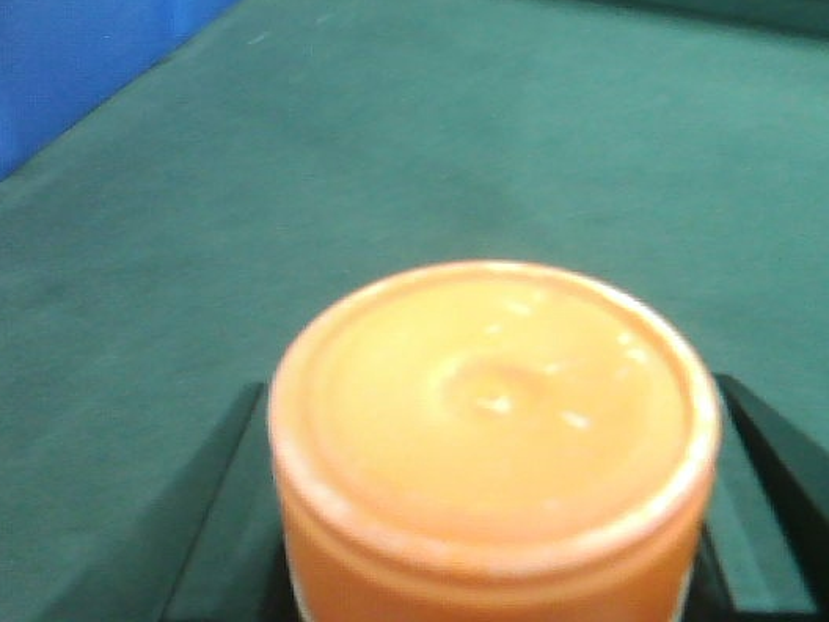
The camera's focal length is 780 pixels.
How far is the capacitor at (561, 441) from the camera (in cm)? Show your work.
Physical size ≈ 4.5 cm
Opposite edges: (270, 441), (721, 441)
Apparent size = 721 − 270 = 451 px
Distance from the camera = focal length × physical size / apparent size = 780 × 4.5 / 451 = 7.8 cm
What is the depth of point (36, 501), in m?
0.28
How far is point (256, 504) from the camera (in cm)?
8.3
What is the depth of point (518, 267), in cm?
10.1
